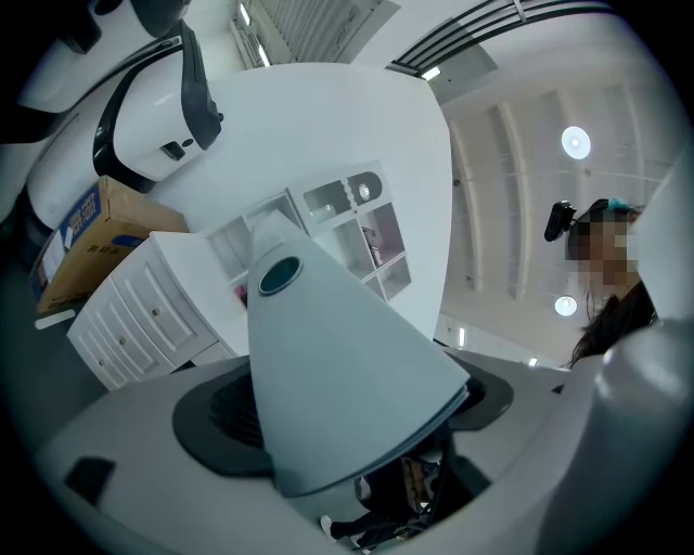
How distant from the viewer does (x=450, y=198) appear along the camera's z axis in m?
1.885

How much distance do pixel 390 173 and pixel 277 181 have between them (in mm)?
1000

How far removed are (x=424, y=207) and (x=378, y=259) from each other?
0.994 meters

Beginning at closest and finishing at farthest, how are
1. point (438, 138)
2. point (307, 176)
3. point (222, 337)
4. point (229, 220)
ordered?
point (222, 337), point (229, 220), point (307, 176), point (438, 138)

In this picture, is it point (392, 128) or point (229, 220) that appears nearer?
point (229, 220)

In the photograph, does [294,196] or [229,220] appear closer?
[229,220]

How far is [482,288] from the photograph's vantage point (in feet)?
15.672

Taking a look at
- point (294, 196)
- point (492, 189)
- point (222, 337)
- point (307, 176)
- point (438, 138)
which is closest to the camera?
point (222, 337)

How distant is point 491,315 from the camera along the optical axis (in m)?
4.698

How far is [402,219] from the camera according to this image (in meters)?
1.502

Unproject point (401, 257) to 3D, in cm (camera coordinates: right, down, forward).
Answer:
(42.7, -14.8, 127.5)

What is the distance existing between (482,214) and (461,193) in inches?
34.01

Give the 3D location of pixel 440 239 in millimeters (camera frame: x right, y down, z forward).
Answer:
(1158, -464, 1879)

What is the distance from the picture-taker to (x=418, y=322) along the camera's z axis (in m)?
1.952

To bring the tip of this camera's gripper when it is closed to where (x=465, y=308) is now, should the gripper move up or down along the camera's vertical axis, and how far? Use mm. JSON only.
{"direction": "down", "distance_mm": 1201}

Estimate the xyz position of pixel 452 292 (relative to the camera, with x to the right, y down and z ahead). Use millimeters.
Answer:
(4011, 627, 5693)

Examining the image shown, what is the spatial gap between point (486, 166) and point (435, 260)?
4043 mm

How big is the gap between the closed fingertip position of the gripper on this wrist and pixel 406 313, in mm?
1839

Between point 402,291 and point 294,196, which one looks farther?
point 402,291

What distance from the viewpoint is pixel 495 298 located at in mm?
4483

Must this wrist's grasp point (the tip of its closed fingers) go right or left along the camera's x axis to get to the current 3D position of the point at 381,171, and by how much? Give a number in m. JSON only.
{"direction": "right", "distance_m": 0.220}

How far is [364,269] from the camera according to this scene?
4.077 ft

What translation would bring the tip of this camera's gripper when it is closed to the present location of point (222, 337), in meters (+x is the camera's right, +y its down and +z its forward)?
(-0.444, 0.162, 0.360)

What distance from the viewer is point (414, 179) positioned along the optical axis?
150.0 cm

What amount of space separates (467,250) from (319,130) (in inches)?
219.00

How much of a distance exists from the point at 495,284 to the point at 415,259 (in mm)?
4922

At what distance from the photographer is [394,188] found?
138.9cm
